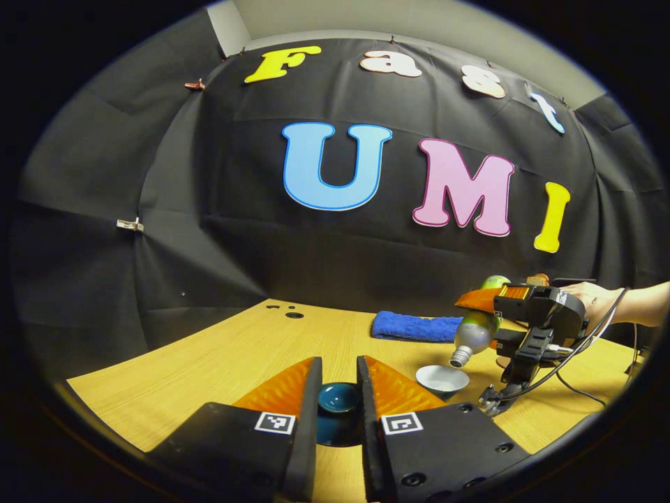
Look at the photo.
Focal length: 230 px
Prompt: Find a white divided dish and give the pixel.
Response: I can't spot any white divided dish.

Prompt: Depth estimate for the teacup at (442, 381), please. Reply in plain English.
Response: Seen from the camera, the teacup at (442, 381) lies at a depth of 243 mm.

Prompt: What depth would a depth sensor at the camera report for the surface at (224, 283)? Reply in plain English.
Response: The camera is separated from the surface at (224, 283) by 700 mm.

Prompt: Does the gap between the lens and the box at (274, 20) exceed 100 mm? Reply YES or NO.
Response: I can't tell, because I don't see any box.

